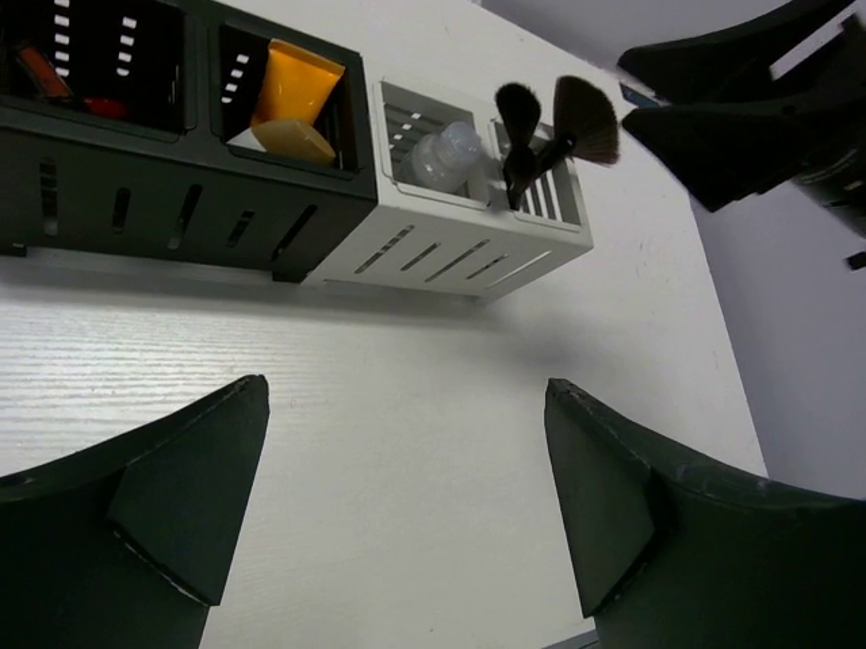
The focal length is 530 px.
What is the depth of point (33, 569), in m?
0.06
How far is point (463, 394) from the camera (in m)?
0.46
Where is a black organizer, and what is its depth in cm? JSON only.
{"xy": [149, 183], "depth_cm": 25.5}
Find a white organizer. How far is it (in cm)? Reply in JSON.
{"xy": [462, 244], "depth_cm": 36.7}
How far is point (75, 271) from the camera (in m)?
0.32
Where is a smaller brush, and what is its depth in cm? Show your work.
Position in the image: (518, 107)
Endpoints: (515, 82), (527, 187)
Size in the image = sqrt((527 - 515)^2 + (187 - 82)^2) = 106 px
True size ≈ 6.5 cm
Depth = focal length * true size / size in the image = 530 * 6.5 / 106 = 32.5 cm
